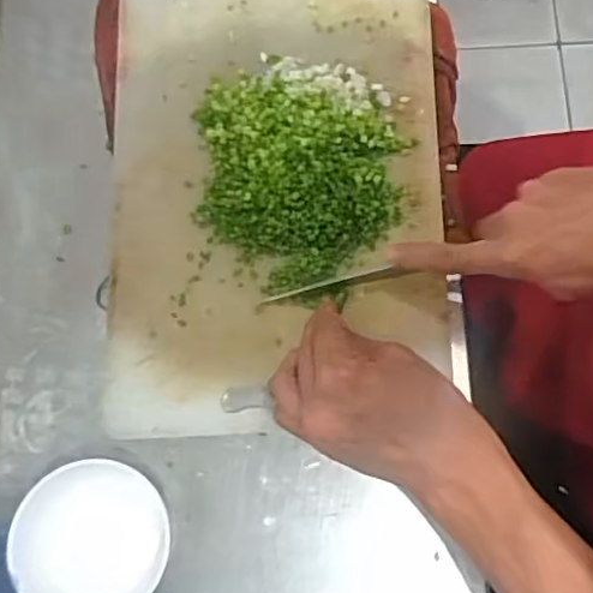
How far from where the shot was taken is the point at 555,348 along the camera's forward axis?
527mm

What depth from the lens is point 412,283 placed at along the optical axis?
1.546 feet

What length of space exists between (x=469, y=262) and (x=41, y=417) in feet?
0.99

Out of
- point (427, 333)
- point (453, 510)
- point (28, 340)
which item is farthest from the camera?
point (28, 340)

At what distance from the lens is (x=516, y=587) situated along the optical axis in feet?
1.12

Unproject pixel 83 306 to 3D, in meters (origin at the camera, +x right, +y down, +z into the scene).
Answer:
(-0.145, 0.006, 0.508)

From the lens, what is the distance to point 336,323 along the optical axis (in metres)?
0.43

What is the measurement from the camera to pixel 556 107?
141.8 cm

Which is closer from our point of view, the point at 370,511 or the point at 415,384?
the point at 415,384

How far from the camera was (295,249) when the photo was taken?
0.48m

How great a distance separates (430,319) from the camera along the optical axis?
0.46 m

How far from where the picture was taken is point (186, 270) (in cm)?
49.0

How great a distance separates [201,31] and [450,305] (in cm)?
27.1

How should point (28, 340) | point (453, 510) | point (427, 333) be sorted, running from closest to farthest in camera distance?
1. point (453, 510)
2. point (427, 333)
3. point (28, 340)

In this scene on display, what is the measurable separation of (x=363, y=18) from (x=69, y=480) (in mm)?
368

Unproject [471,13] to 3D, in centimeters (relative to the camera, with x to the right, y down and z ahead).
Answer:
(37.0, -59.8, 142.1)

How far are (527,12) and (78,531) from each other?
138.3 cm

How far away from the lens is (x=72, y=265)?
0.52m

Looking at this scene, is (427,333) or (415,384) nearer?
(415,384)

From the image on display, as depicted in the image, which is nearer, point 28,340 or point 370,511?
point 370,511

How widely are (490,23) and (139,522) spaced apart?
1.31 meters

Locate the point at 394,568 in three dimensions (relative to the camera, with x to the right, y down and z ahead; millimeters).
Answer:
(64, 172, 451)

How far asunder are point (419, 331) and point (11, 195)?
1.016 ft
